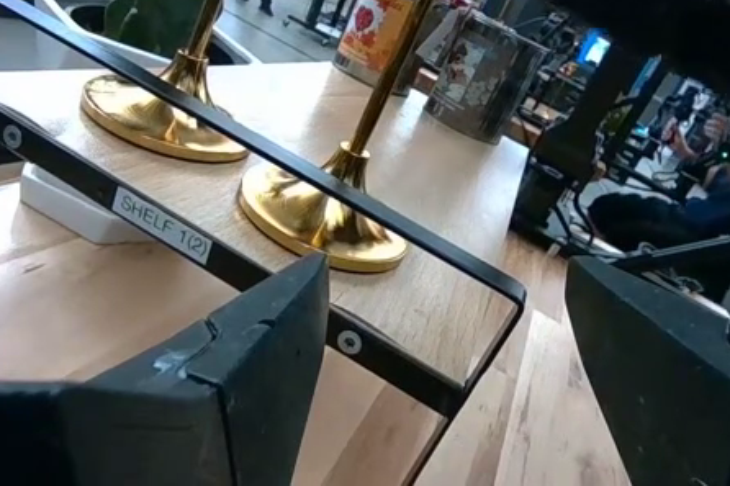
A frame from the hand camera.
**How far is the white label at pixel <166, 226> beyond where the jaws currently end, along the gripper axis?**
5.6 centimeters

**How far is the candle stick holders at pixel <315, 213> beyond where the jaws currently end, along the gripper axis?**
7.5 centimeters

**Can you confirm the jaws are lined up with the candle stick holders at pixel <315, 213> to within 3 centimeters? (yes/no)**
No

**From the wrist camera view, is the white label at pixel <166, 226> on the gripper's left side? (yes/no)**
Yes

